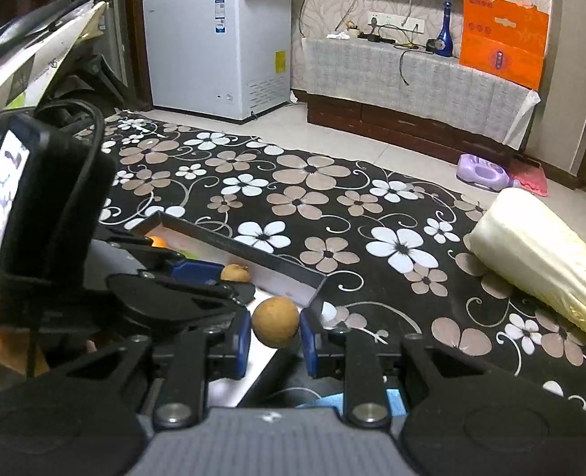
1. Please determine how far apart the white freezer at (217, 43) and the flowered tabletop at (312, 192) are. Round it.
1.61 metres
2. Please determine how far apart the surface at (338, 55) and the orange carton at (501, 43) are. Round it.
0.83 metres
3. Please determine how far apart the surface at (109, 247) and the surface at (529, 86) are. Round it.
1.67 metres
